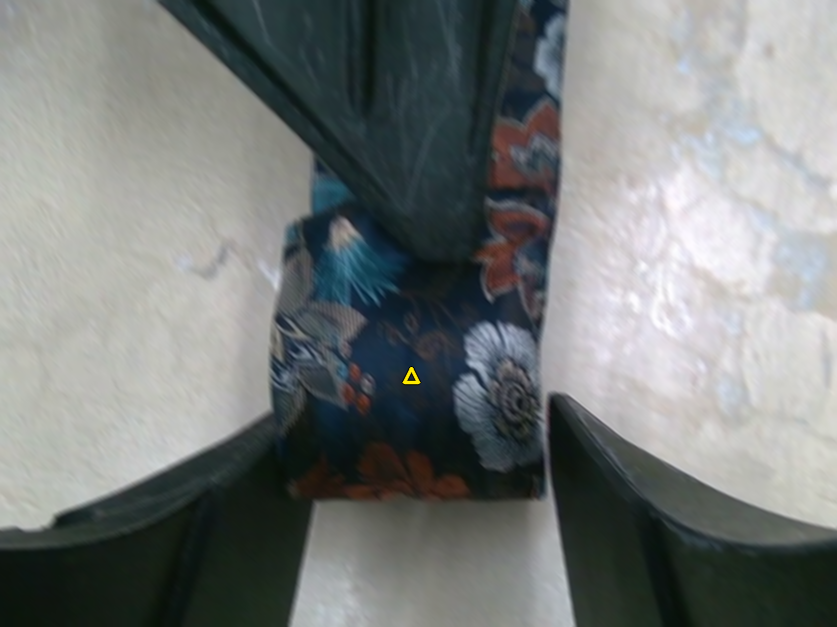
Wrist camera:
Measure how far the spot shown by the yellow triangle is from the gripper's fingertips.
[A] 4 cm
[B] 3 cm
[A]
